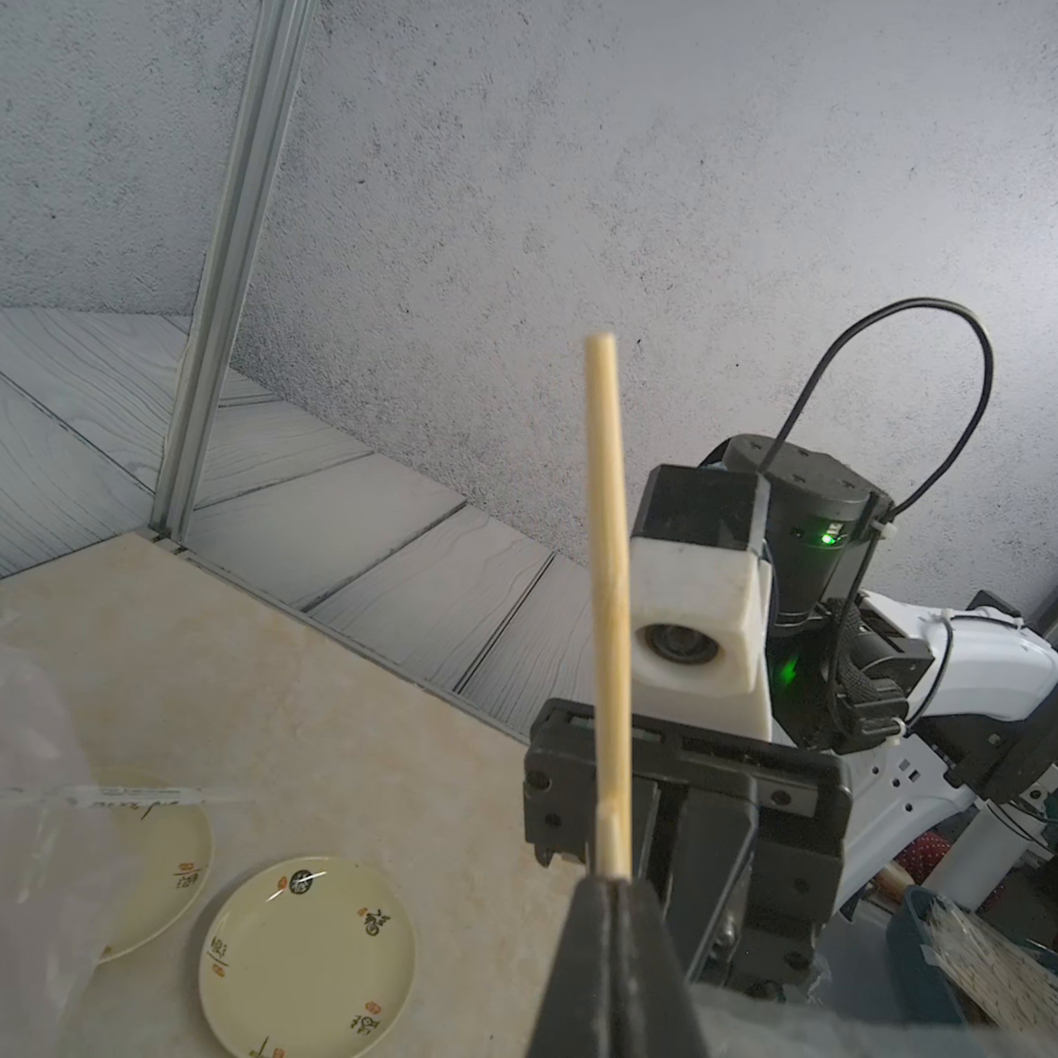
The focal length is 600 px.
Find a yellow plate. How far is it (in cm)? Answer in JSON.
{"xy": [308, 955], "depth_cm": 45.0}
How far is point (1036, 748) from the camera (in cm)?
40.2
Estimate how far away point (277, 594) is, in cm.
81.2
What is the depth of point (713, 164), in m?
0.59
